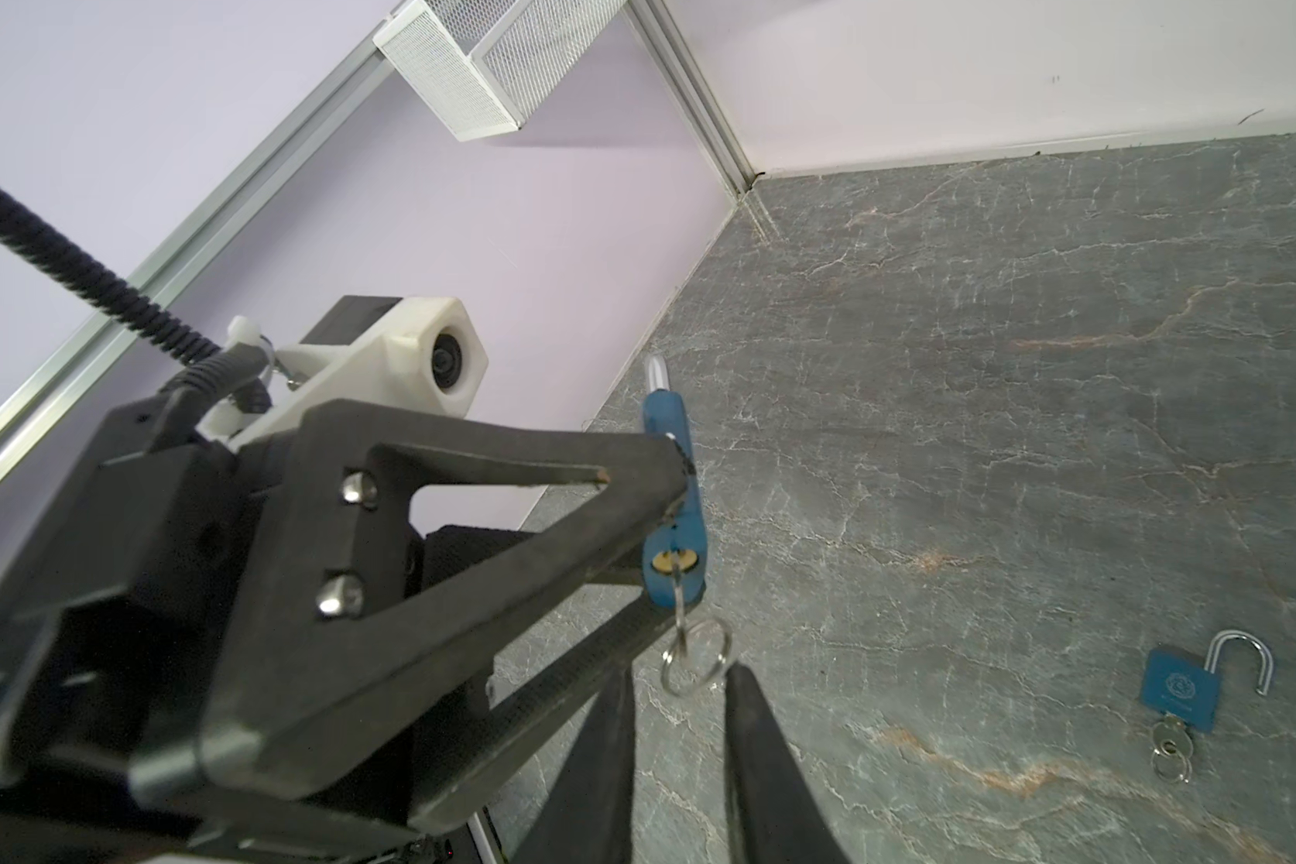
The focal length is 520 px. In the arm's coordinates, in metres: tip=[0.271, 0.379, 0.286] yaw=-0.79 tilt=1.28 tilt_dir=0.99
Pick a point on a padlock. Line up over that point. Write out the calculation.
Padlock: pixel (1182, 684)
Spot straight below the gripper: (985, 833)
Offset right in the image ~ 0.107 m
Offset up in the image ~ 0.045 m
Image right, in the arm's axes = (cos(yaw), sin(yaw)) = (cos(-0.79), sin(-0.79)) = (0.704, -0.710)
Image up, in the arm's axes = (-sin(yaw), cos(yaw)) = (0.710, 0.704)
Move = offset right * image right + offset up * image up = 0.107 * (0.704, -0.710) + 0.045 * (0.710, 0.704) = (0.107, -0.044) m
Goal = tip + move = (0.271, 0.379) + (0.107, -0.044) = (0.378, 0.335) m
Distance to move = sqrt(0.107**2 + (-0.044)**2) = 0.116 m
Lined up before the move (within 0.02 m)? 0.116 >= 0.02, so no
